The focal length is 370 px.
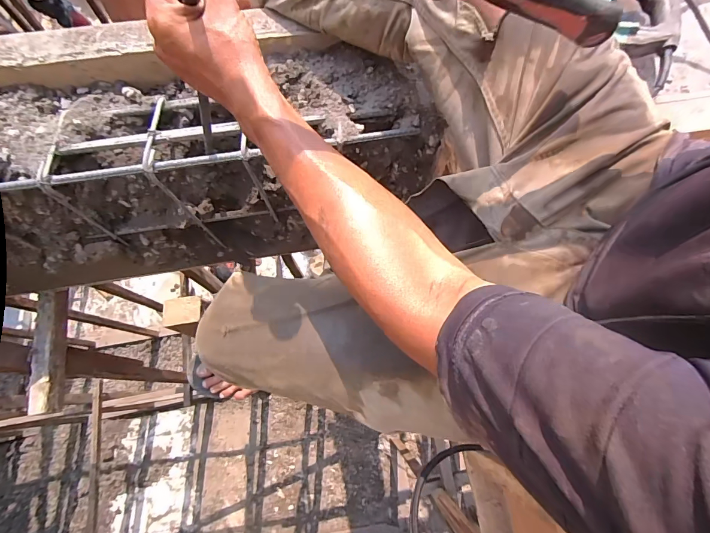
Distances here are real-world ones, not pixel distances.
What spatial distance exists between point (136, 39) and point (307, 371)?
59.0 cm

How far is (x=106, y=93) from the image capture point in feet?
1.975

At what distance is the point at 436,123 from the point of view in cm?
56.5

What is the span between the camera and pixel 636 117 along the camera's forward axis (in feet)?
1.268

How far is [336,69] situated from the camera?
61.2 centimetres

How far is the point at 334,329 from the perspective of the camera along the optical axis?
36.5 cm

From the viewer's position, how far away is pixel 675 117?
56.0 cm

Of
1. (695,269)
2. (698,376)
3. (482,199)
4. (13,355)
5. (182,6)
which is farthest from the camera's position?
(13,355)

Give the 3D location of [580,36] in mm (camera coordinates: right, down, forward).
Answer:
(204, -209, 331)

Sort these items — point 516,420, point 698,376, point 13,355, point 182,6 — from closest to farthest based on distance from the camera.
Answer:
point 698,376, point 516,420, point 182,6, point 13,355

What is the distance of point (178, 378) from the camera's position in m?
1.518

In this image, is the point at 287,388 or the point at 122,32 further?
the point at 122,32

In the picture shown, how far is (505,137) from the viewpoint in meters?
0.425

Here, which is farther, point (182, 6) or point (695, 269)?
point (182, 6)

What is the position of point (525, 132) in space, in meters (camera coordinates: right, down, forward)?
(0.189, -0.149, 0.405)

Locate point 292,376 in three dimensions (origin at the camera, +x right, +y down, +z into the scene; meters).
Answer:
(-0.063, 0.111, 0.367)

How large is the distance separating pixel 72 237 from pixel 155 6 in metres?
0.570

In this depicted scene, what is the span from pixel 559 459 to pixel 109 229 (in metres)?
0.799

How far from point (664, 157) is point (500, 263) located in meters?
0.200

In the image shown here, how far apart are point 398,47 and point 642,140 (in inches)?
12.65

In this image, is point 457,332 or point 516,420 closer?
point 516,420

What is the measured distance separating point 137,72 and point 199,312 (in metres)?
0.413

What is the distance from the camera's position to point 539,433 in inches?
6.28
